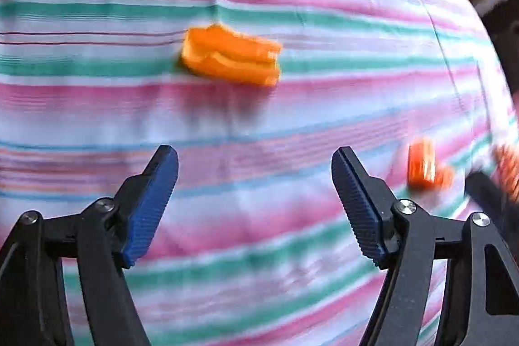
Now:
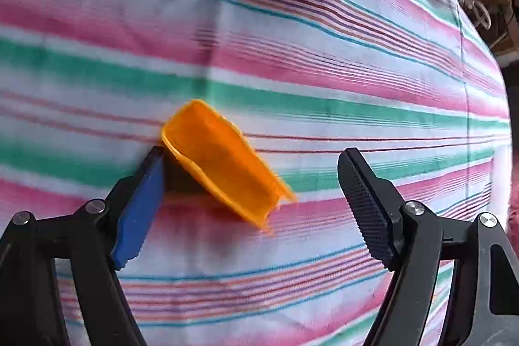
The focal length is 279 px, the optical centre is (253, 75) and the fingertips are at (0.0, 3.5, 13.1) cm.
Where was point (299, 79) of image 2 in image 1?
[276, 2]
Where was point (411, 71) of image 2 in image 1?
out of view
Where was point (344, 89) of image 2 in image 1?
[310, 7]
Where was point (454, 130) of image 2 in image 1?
[422, 38]
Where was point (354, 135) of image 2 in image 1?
[326, 36]
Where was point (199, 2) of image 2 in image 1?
out of view
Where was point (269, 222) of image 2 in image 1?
[278, 92]
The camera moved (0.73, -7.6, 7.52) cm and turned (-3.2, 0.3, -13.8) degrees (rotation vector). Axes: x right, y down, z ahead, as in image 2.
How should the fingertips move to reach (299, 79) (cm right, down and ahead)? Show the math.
In image 1: (276, 2)
Lens distortion: small
Without the rotation = (276, 2) rotated by (3.2, -0.3, 13.8) degrees = (294, -7)
Shift in y = -7 - 79 = -86 px
Pixels from centre = -7 - 75 = -82 px
Depth = (focal length * move down - pixels from centre * move ahead) / shift = (279 * (-7.6) - (-82) * 7.52) / (-86) = (-2120.4 - (-616.64)) / (-86) = -1503.76 / (-86) = 17.5 cm
Right of the camera = (x - centre x) * depth / focal length = (299 - 253) * 17.5 / 279 = 2.9 cm
Down from the camera = (y - centre y) * depth / focal length = (79 - 75) * 17.5 / 279 = 0.3 cm
From the fingertips = (right, down, depth) - fingertips = (2.9, 0.3, 17.5) - (0.0, 3.5, 13.1) = (2.9, -3.2, 4.4) cm
Between the fingers? no
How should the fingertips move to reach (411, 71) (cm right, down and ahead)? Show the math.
In image 1: out of view, so can't triangulate
Depth by eye ~ 23.1 cm
Right of the camera ~ 14.8 cm
Down from the camera ~ -0.4 cm
From the fingertips = (right, down, depth) - fingertips = (14.8, -0.4, 23.1) - (0.0, 3.5, 13.1) = (14.8, -3.9, 10.0) cm
Between the fingers? no
